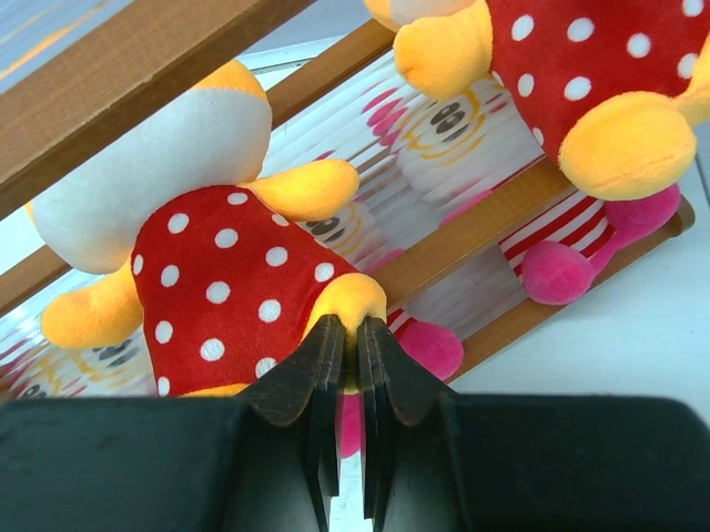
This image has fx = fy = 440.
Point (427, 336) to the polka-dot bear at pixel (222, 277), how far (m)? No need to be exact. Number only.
0.14

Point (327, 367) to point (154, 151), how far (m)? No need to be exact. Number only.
0.11

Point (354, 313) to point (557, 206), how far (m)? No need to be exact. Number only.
0.19

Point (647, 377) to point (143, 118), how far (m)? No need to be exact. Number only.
0.35

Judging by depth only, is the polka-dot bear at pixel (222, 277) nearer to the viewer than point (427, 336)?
yes

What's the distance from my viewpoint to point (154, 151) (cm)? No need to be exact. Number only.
16

